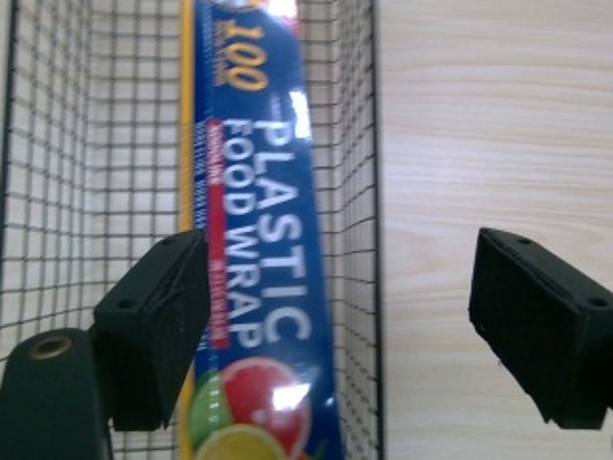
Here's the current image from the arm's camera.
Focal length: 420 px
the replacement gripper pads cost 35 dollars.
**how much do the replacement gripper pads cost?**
they cost 35 dollars.

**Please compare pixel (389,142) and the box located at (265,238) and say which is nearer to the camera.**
Going with the box located at (265,238).

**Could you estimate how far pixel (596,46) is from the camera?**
275 mm, roughly.

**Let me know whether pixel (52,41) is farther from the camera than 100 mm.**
yes

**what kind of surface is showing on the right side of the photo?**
it's a pale surface with a light wood grain look.

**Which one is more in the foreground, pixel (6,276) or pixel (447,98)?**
It looks like pixel (6,276) is nearer.

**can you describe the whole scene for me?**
a long blue box of plastic food wrap with fruit pictures on it is lying in a dark wire mesh basket. the basket sits on a pale wood-grain surface, with bare space to its right. two black gripper fingers poke in from the left and right sides.

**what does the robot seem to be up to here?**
it looks like the open gripper is either reaching for something in the container or has just put it there, but one photo can't say which.

